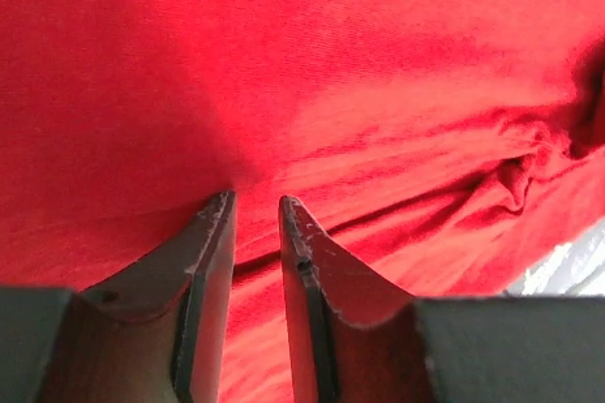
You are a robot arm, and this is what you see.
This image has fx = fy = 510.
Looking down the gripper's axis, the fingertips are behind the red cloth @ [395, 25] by 4cm.
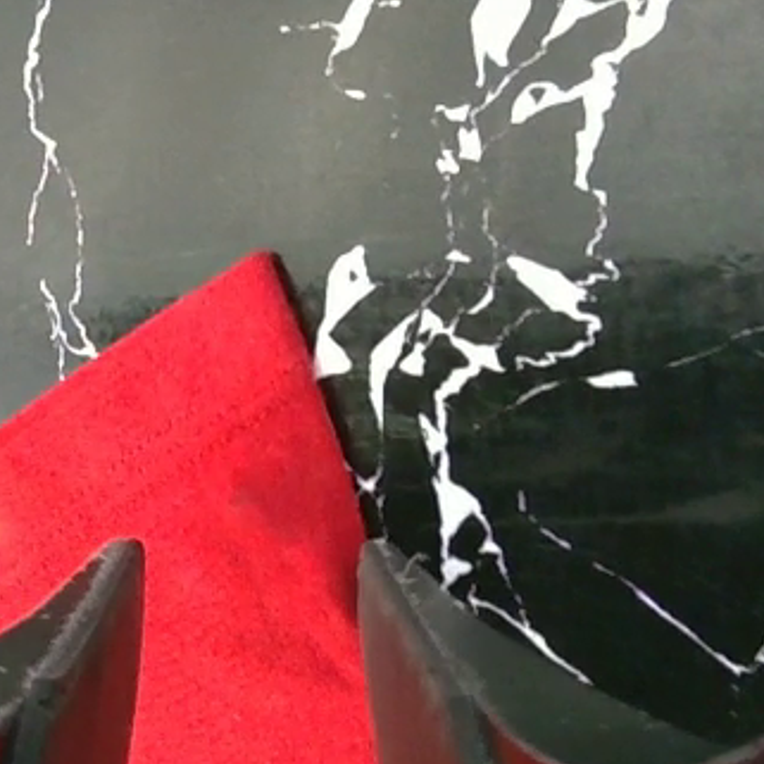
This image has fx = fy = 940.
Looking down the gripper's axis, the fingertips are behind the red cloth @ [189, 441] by 3cm.
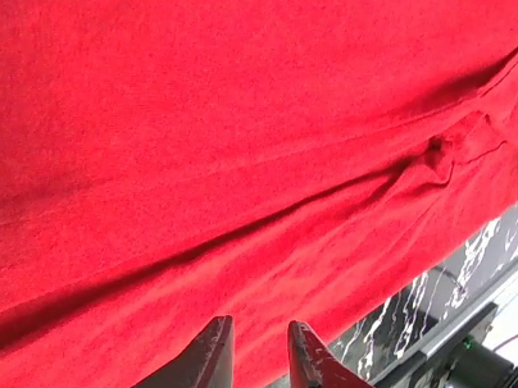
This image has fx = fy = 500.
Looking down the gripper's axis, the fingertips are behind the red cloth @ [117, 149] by 6cm.
